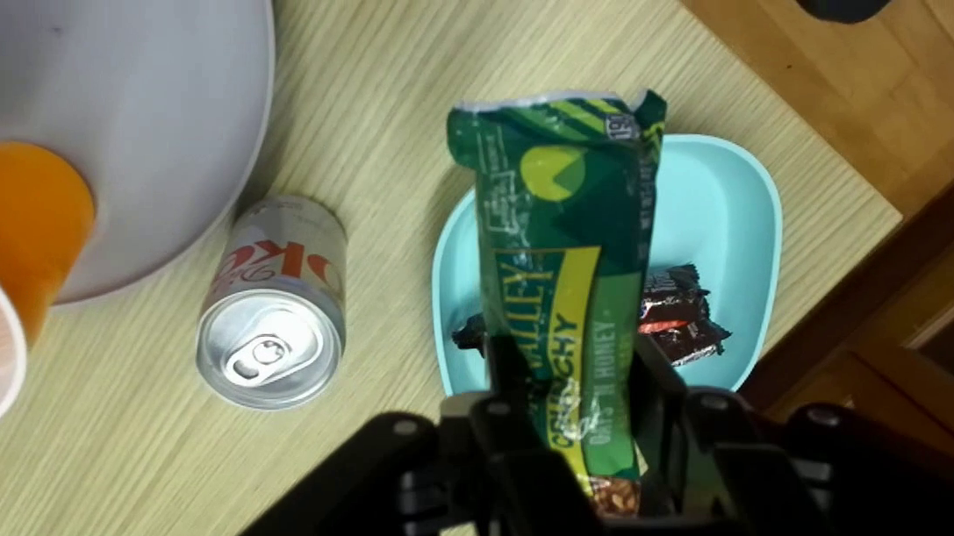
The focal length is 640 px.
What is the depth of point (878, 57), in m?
1.08
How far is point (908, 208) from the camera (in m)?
1.22
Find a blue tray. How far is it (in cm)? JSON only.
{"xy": [718, 213], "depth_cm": 35.5}
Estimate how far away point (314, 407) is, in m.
0.38
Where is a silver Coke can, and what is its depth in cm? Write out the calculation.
Location: (274, 308)
Edge pixels: (210, 289), (343, 316)
Size in the image = √((343 − 210)² + (316 − 289)²) = 136 px
Real size ≈ 5.0 cm
Distance = focal length × real size ÷ size in the image = 640 × 5.0 ÷ 136 = 23.5 cm
